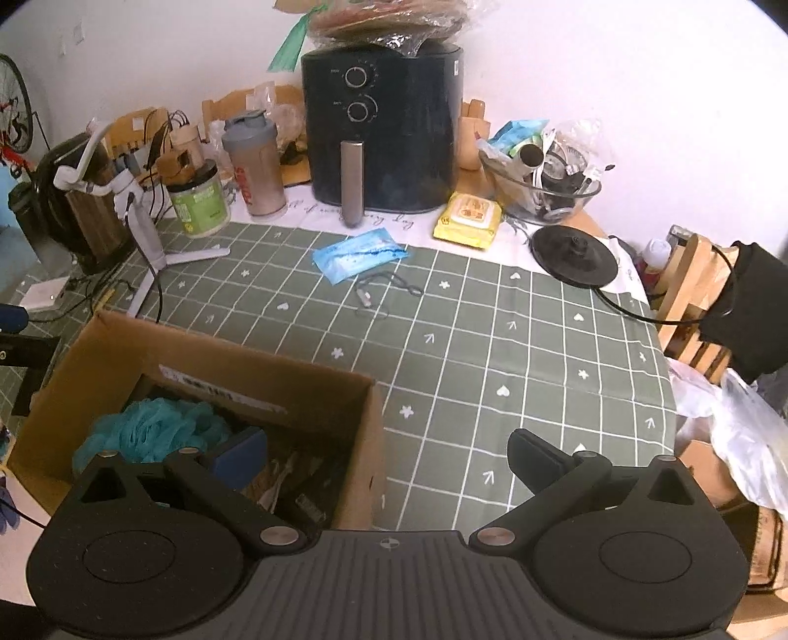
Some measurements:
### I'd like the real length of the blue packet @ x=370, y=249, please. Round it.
0.12m

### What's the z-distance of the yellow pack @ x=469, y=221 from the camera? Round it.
0.53m

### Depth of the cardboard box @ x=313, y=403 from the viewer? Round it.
0.24m

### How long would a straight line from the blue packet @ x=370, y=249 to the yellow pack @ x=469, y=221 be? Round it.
0.16m

